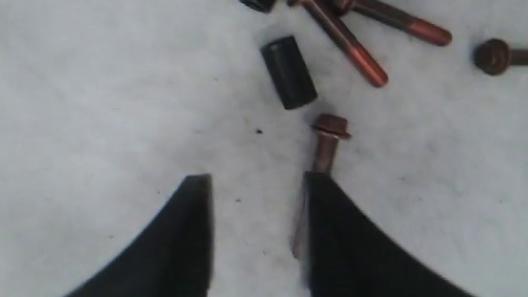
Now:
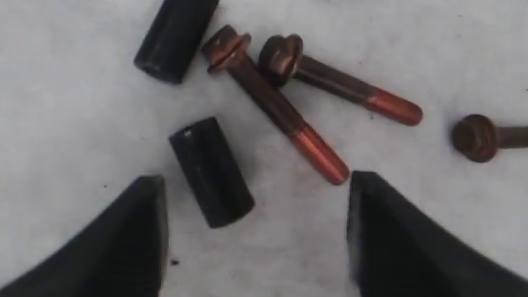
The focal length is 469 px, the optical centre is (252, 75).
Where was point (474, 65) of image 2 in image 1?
[501, 0]
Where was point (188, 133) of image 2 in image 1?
[273, 46]
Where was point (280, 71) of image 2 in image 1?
[342, 5]
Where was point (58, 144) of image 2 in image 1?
[189, 50]
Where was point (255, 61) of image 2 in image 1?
out of view
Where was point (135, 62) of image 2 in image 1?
out of view
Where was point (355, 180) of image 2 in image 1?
on the gripper
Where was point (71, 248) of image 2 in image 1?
on the gripper
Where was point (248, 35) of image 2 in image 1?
out of view
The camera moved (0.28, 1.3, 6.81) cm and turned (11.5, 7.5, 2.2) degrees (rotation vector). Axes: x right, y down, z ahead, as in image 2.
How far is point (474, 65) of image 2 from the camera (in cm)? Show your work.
Match in image 1: (501, 0)
Lens distortion: small
Corrected for the turn = (501, 0) rotated by (-11.5, -7.5, -2.2) degrees = (423, 89)
Disparity in x = 423 - 474 = -51 px
Pixels from centre = 423 - 252 = 171 px
Depth = (focal length * move right - pixels from centre * move ahead) / disparity = (469 * 0.28 - 171 * 6.81) / (-51) = (131.32 - 1164.51) / (-51) = -1033.19 / (-51) = 20.3 cm
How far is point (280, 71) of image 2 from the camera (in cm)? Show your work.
Match in image 1: (342, 5)
Lens distortion: small
Corrected for the turn = (342, 5) rotated by (-11.5, -7.5, -2.2) degrees = (278, 98)
Disparity in y = 98 - 71 = 27 px
Pixels from centre = 98 - 75 = 23 px
Depth = (focal length * move down - pixels from centre * move ahead) / disparity = (469 * 1.3 - 23 * 6.81) / 27 = (609.7 - 156.63) / 27 = 453.07 / 27 = 16.8 cm
